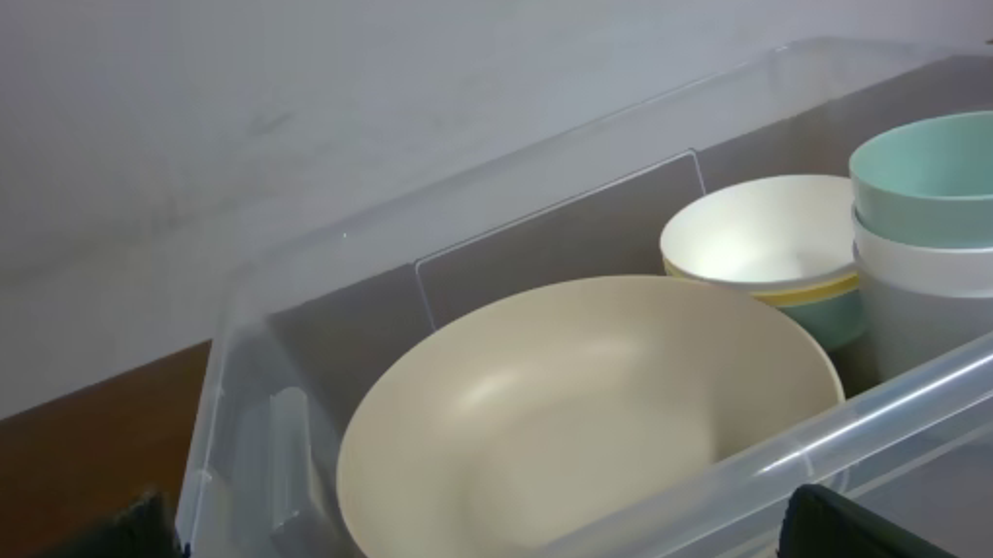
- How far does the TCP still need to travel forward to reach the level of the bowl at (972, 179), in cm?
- 18.1 cm.
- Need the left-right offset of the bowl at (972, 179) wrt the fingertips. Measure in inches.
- Right by 7.8 in.
